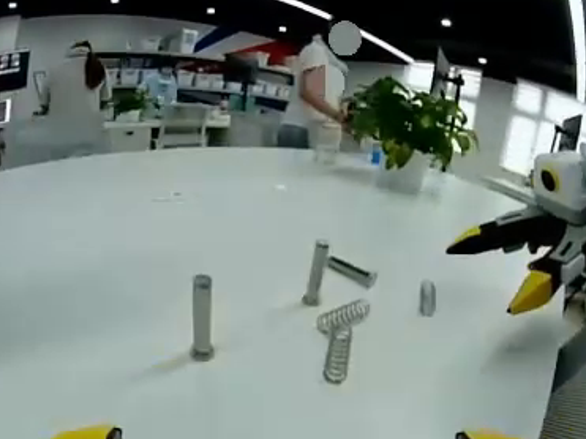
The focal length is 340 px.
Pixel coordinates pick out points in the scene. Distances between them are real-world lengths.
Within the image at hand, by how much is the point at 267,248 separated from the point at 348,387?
0.221 meters

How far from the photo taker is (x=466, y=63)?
4.803 metres

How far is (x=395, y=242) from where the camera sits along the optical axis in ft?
1.611

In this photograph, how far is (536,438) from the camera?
5.97 inches

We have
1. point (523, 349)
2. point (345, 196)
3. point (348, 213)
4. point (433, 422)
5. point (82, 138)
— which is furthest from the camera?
point (82, 138)

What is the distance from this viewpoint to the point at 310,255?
1.297ft

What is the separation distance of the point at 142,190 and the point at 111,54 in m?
5.463

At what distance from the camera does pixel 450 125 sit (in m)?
0.843

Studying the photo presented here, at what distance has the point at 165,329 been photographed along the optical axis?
22.6cm

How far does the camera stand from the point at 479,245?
1.099 feet

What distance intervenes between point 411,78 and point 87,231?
6395mm

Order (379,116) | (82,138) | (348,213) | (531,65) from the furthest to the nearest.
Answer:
(531,65), (82,138), (379,116), (348,213)

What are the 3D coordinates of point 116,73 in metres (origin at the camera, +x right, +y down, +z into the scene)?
(-2.848, -2.535, 4.593)

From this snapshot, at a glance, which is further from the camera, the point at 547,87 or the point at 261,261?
the point at 547,87

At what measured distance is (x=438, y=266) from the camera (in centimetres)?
42.8

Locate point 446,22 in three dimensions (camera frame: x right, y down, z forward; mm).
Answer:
(2225, -3076, 4022)

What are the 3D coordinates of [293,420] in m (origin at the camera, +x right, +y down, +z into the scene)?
(0.000, 0.114, 0.166)

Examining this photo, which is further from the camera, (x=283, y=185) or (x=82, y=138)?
(x=82, y=138)

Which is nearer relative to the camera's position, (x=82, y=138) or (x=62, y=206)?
(x=62, y=206)

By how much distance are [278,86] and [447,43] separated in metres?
3.190

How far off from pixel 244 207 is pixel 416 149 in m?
0.578

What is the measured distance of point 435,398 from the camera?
0.192m

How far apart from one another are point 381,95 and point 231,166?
459mm
